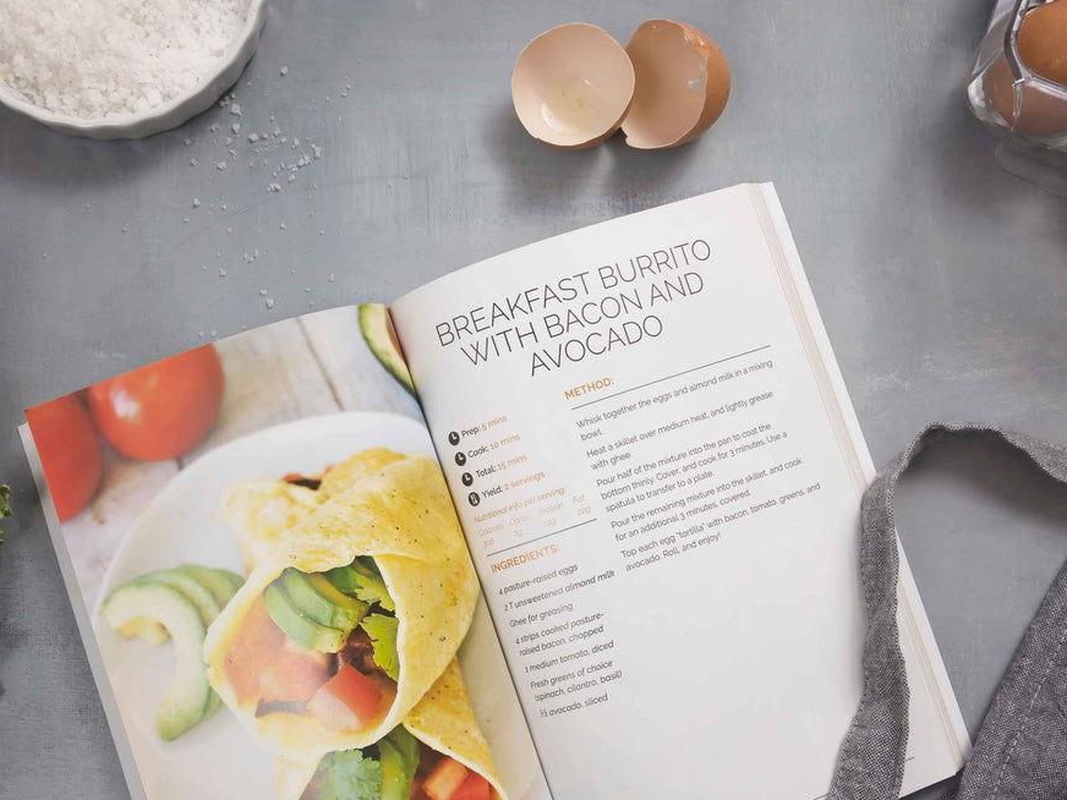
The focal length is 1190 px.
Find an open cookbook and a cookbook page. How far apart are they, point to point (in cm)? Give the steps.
Open cookbook: at (475, 603), depth ~ 44.5 cm
Cookbook page: at (668, 531), depth ~ 43.6 cm
Offset across the image ~ 7.6 cm
Depth offset = 44.5 - 43.6 = 0.9 cm
Total distance = sqrt(offset across the image**2 + depth offset**2) = sqrt(7.6**2 + 0.9**2) = 7.7 cm
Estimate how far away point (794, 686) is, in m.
0.44
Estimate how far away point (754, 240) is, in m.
0.45
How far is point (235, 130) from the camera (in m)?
0.46
